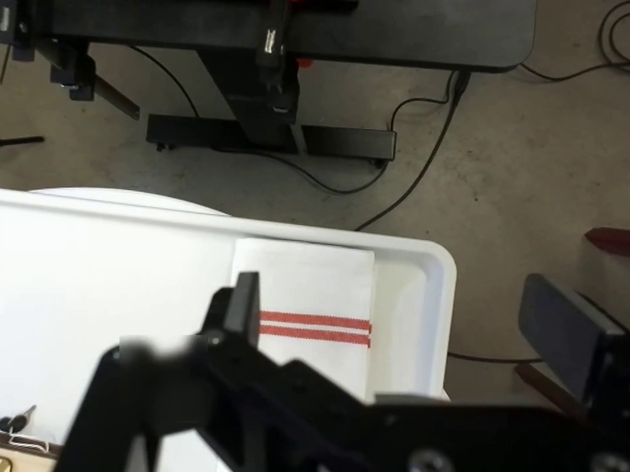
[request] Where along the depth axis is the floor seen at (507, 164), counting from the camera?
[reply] 50.1 in
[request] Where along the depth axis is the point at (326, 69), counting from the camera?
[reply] 49.6 in
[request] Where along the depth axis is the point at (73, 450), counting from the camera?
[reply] 3.2 in
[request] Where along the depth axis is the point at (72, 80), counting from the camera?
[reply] 16.7 in
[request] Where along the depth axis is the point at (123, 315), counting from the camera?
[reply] 19.6 in
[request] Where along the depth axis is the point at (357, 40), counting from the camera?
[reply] 15.2 in
